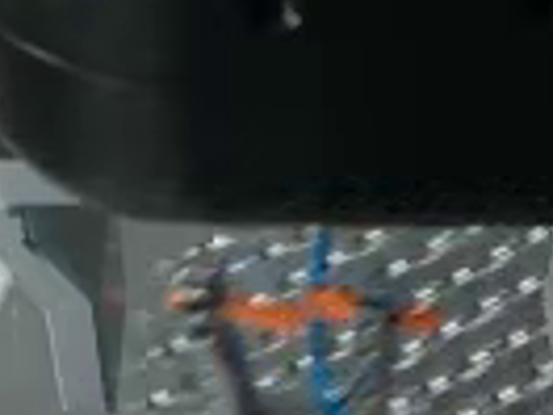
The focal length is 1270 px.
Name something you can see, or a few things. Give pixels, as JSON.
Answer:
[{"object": "orange clip", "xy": [307, 316]}]

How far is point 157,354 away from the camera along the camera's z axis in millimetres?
386

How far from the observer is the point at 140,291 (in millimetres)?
402

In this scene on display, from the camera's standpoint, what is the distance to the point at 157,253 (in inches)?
16.23

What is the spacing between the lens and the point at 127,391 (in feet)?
1.240

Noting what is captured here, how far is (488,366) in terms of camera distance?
0.375 meters

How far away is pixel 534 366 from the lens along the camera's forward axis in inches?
14.64
